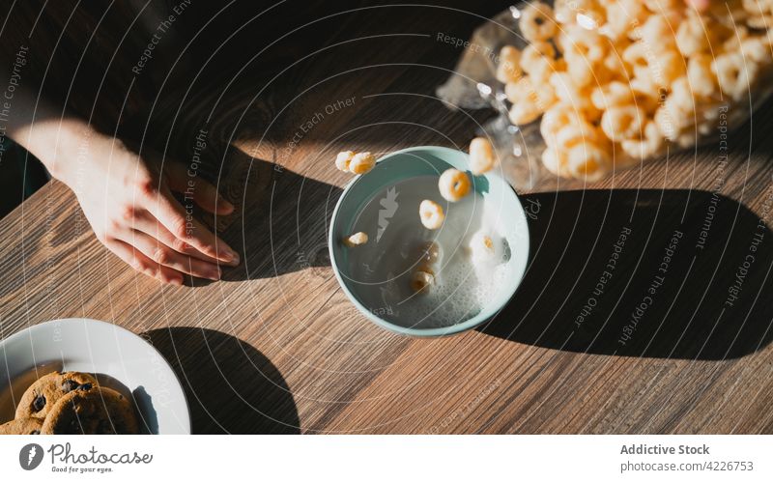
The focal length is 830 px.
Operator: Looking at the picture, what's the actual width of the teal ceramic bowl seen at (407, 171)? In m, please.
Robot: around 0.138m
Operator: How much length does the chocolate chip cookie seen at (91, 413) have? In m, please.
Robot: around 0.062m
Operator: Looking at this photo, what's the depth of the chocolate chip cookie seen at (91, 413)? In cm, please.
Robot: around 58.3cm
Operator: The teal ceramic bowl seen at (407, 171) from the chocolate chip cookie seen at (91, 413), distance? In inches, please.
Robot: around 11.1in
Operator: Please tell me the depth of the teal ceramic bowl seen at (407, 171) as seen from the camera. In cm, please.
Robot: around 60.3cm
